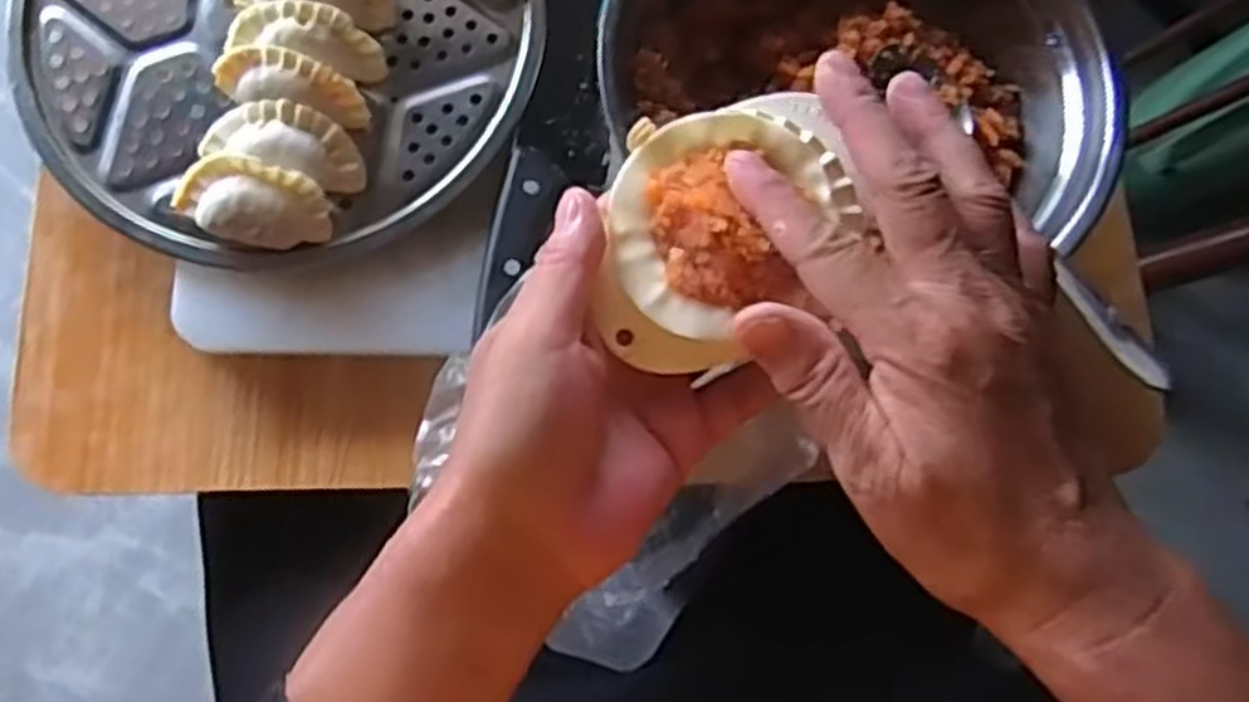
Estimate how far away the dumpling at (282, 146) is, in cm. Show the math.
Edges: (204, 134), (366, 181)
Physical size ≈ 8.1 cm
Size in the image = √((366 - 204)² + (181 - 134)²) = 169 px
Focal length ≈ 980 px
Depth = focal length · physical size / size in the image = 980 · 8.1 / 169 = 47.0 cm
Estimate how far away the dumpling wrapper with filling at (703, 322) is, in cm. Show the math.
Edges: (637, 310), (823, 141)
Physical size ≈ 8.1 cm
Size in the image = √((823 - 637)² + (310 - 141)²) = 251 px
Depth = focal length · physical size / size in the image = 980 · 8.1 / 251 = 31.6 cm
